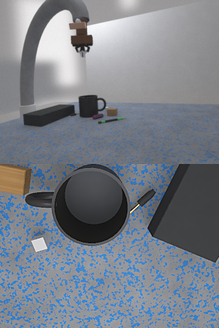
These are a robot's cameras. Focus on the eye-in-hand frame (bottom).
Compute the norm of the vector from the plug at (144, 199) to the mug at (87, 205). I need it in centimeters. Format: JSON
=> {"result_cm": 7.5}
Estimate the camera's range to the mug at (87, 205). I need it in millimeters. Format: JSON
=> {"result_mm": 350}
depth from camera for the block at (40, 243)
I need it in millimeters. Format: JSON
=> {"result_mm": 353}
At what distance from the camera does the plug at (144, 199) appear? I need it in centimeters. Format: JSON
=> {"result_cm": 34.4}
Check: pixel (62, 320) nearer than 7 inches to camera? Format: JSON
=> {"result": false}
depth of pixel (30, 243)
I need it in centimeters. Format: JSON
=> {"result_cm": 37.1}
